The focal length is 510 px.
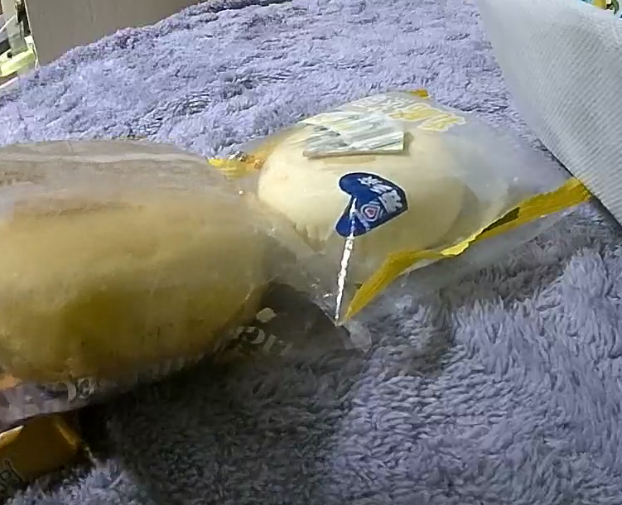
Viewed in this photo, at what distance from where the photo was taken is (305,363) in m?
0.131

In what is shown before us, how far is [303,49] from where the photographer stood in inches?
13.59

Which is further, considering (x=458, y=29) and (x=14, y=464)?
(x=458, y=29)

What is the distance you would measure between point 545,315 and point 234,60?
294 millimetres

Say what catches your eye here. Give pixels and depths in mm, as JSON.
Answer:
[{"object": "yellow-trimmed wrapper", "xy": [369, 194], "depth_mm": 132}, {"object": "purple plush blanket", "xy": [452, 450], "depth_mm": 102}]

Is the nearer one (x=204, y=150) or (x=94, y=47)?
(x=204, y=150)

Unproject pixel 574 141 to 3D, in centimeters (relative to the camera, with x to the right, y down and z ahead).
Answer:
(7.4, -3.7, 13.5)

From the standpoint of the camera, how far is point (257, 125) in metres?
0.251

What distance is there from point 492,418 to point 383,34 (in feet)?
1.048

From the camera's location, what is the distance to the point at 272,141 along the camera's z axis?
17.7cm

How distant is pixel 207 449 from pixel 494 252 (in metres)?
0.103

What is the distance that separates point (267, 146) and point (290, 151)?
0.055 feet

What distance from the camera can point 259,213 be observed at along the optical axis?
0.492ft

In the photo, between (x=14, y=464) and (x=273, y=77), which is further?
(x=273, y=77)

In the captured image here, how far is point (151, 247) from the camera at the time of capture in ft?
0.392

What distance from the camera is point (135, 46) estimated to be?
1.404ft

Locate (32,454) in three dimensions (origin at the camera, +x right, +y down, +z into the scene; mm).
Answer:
(-77, 45, 114)

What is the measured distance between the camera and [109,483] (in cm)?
11.2
